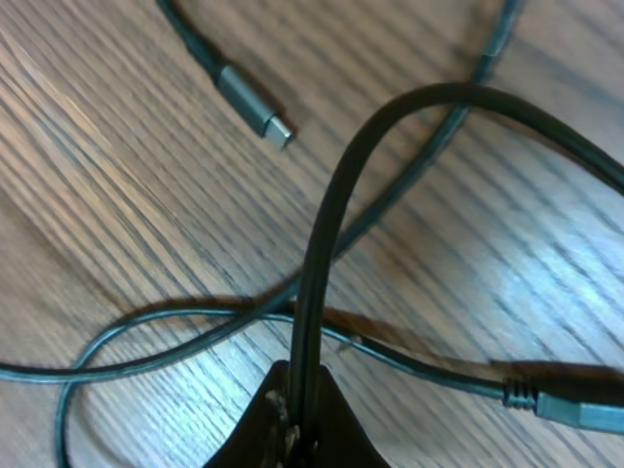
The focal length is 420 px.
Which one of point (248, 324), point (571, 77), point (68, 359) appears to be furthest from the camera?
point (68, 359)

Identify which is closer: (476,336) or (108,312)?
(476,336)

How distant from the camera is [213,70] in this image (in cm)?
13.2

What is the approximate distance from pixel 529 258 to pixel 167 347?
0.402ft

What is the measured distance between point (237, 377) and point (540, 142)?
4.69 inches

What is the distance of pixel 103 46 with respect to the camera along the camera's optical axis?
14.3 centimetres

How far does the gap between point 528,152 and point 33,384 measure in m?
0.20

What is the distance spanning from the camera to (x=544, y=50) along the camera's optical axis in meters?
0.11

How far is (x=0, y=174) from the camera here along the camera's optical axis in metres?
0.16

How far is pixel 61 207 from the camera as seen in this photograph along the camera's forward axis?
155 mm

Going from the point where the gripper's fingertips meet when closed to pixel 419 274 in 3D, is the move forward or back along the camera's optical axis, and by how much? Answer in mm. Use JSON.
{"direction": "forward", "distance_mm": 32}

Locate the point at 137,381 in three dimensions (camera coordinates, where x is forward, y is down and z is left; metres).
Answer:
(0.155, 0.055, 0.065)

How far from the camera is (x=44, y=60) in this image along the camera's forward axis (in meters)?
0.15

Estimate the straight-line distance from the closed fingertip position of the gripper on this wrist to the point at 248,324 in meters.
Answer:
0.05

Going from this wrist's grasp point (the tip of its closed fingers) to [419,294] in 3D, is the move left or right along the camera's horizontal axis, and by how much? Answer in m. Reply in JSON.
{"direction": "right", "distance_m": 0.035}

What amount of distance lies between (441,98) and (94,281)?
13.4cm

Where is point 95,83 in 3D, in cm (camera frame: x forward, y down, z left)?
(14.6, -5.2, 7.6)

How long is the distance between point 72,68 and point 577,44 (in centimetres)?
15.9

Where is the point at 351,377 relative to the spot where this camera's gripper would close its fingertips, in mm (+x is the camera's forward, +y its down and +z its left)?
(41, 12, -15)

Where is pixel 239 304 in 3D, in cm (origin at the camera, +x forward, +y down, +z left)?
(14.2, 2.4, 2.4)

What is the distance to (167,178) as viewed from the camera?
0.14m

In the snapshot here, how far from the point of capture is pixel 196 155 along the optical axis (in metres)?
0.14

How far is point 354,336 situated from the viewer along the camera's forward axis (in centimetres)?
13.3

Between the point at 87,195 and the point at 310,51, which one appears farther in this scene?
the point at 87,195

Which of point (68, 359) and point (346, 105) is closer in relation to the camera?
point (346, 105)

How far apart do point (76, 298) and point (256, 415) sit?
0.396ft

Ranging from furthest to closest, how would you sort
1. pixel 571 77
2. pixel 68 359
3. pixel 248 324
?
pixel 68 359 > pixel 248 324 > pixel 571 77
